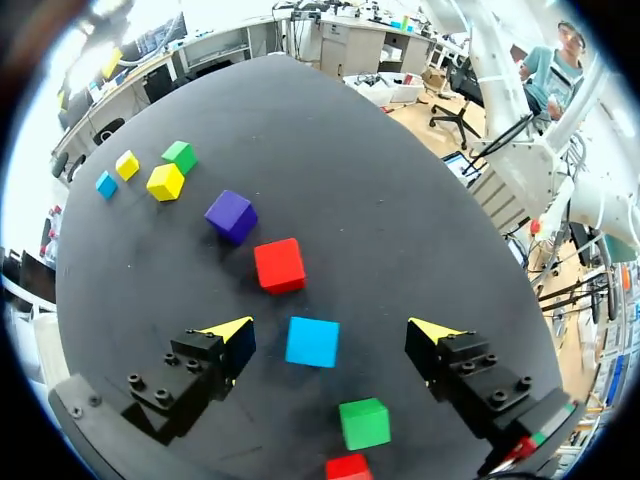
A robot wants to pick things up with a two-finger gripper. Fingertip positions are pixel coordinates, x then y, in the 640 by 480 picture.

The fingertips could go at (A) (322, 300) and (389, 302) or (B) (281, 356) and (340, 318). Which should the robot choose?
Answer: B

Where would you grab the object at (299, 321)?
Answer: [[277, 337], [348, 342]]

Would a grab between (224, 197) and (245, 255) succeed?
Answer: Yes

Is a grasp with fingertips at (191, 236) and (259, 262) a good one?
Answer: No

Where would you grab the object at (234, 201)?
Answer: [[211, 202], [277, 226]]

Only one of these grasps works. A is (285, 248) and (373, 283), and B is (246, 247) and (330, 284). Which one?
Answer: B

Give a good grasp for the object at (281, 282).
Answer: [[250, 278], [316, 264]]

